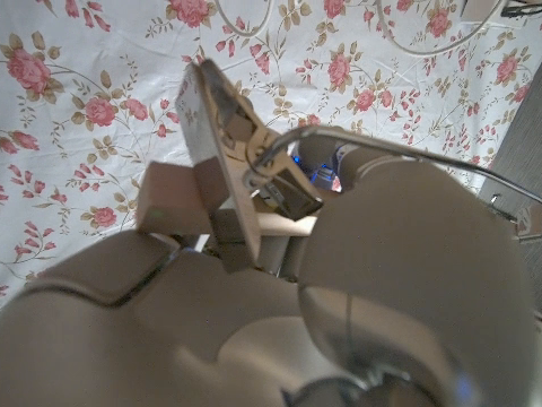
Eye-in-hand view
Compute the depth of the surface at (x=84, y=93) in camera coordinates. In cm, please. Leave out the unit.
46
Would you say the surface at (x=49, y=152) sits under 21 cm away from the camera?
No
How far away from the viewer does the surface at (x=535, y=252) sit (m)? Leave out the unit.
1.57
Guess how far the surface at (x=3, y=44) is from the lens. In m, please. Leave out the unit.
0.40
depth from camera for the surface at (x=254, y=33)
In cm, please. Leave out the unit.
50
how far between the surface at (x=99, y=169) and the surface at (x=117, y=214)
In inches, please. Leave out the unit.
4
